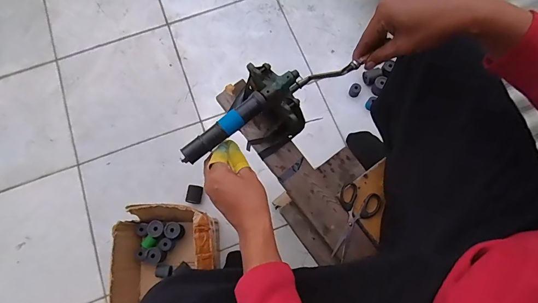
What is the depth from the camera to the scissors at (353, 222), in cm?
58.7
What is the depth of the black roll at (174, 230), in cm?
86.6
